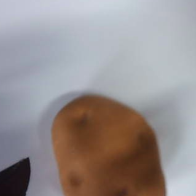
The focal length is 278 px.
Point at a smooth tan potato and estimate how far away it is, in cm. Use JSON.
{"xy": [106, 168], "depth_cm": 15.8}
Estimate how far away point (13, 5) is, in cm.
22.7
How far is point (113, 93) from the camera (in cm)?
23.1
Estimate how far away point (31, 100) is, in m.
0.22
